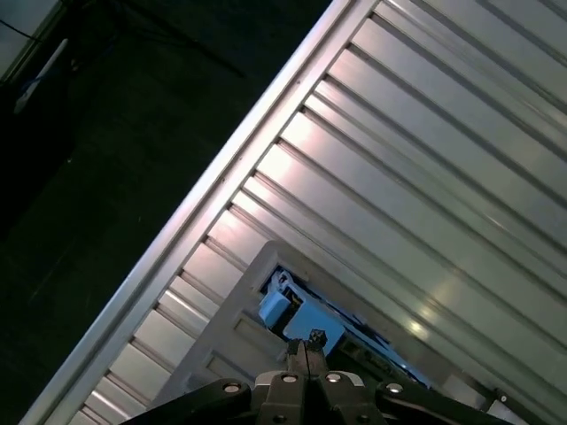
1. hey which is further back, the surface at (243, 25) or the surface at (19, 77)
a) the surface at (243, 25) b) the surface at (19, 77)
a
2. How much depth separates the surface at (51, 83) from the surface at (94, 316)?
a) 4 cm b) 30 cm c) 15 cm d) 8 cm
c
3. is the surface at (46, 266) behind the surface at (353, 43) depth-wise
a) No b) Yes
b
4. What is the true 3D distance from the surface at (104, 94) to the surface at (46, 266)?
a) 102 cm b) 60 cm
b
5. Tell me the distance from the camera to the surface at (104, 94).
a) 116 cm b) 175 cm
a
